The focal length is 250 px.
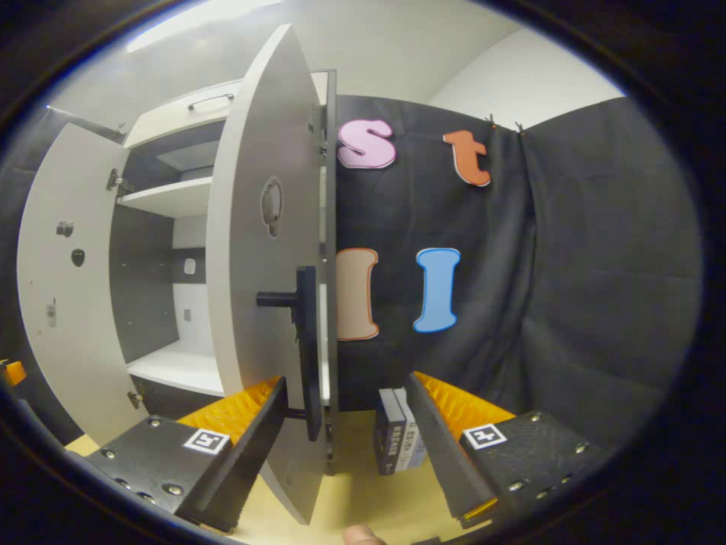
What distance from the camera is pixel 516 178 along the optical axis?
75.5cm

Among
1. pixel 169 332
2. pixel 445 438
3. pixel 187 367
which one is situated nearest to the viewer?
pixel 445 438

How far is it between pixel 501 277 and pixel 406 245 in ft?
1.182

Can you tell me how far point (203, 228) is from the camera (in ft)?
1.974

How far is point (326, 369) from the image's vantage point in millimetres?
375

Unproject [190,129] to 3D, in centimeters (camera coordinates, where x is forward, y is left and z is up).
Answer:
(34.4, 36.7, 36.4)

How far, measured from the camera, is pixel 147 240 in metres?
0.465

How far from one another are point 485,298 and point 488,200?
1.289 feet

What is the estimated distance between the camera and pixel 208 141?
42.6cm

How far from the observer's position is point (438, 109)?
760mm

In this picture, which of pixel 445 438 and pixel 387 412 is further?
pixel 387 412

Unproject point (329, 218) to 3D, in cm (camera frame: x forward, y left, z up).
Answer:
(35.7, 5.0, 9.3)

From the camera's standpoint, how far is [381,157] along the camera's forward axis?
0.727 meters

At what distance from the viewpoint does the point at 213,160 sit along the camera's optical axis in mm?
556

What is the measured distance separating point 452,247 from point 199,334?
0.868 m

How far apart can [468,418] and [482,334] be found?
80.0cm

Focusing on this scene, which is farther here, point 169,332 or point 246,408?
point 169,332

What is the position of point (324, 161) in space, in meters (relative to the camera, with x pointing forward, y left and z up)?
(0.371, 0.063, 0.215)

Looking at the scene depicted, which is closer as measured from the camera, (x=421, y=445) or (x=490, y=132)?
(x=421, y=445)

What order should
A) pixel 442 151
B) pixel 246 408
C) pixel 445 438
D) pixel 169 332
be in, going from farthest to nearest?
pixel 442 151, pixel 169 332, pixel 246 408, pixel 445 438

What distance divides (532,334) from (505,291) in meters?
0.215

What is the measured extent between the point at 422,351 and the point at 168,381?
0.742 meters

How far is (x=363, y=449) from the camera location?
22.13 inches
